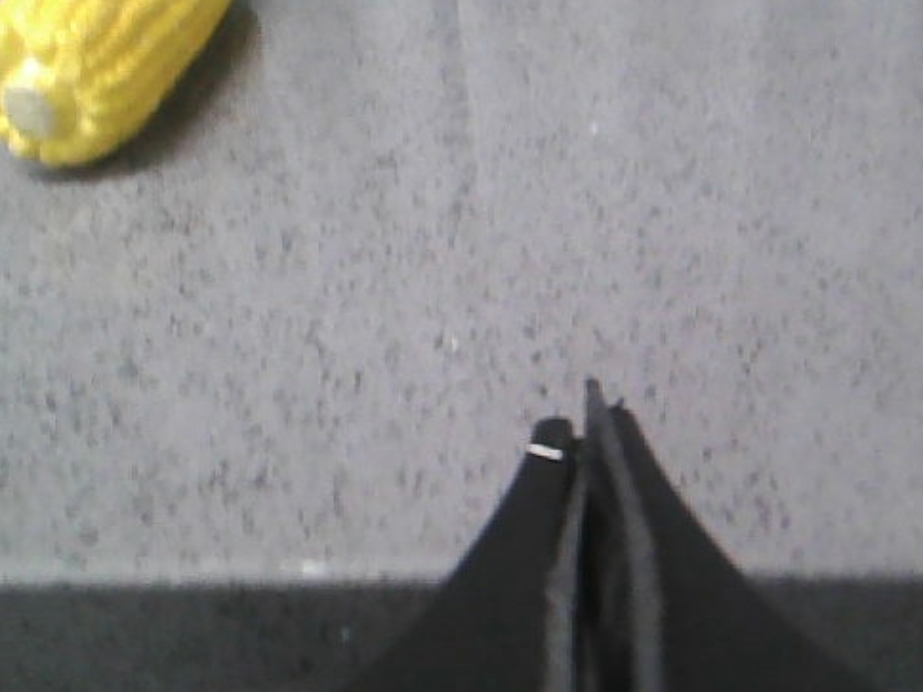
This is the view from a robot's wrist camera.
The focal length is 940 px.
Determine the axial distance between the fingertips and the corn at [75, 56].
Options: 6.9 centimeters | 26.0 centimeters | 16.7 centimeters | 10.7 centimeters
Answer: 16.7 centimeters
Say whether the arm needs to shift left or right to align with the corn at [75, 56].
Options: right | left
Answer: left
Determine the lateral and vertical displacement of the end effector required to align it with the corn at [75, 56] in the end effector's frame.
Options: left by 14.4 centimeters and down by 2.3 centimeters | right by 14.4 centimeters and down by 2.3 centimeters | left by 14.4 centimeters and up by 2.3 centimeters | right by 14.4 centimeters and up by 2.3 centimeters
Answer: left by 14.4 centimeters and up by 2.3 centimeters
